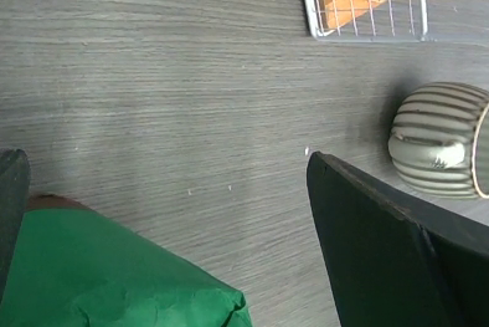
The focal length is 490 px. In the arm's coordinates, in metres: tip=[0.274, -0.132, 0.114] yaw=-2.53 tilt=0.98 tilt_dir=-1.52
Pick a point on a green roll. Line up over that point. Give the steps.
Green roll: pixel (106, 315)
Where the gripper would land: (34, 122)
Offset right in the image ≈ -0.026 m, ignoring height (the point only appears right of the landing spot because of the viewpoint)
Offset up in the image ≈ -0.038 m
Image right, in the arm's axes = (cos(yaw), sin(yaw)) = (cos(-2.53), sin(-2.53)) = (-0.819, -0.574)
Image up, in the arm's axes = (-sin(yaw), cos(yaw)) = (0.574, -0.819)
Move = offset right × image right + offset up × image up = -0.026 × (-0.819, -0.574) + (-0.038) × (0.574, -0.819) = (-0.001, 0.046) m
Target = tip + move = (0.274, -0.132) + (-0.001, 0.046) = (0.273, -0.086) m
Length of the move = √((-0.001)² + 0.046²) = 0.046 m
Lined up to begin with (within 0.02 m)? 0.046 ≥ 0.02, so no
